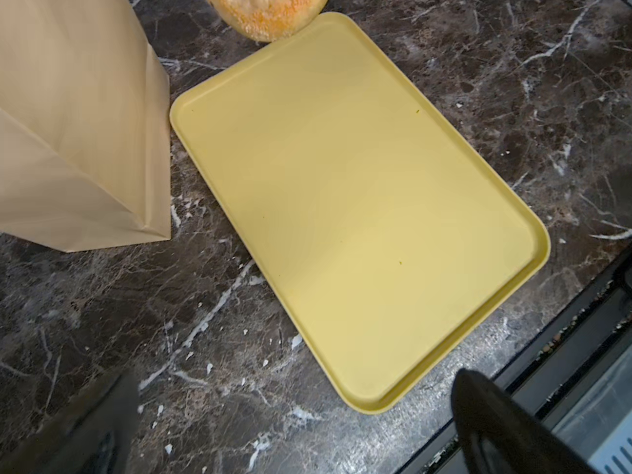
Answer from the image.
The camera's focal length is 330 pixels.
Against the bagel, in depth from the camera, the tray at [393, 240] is farther.
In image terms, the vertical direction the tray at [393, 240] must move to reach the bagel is up.
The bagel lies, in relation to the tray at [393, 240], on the left side of it in the image.
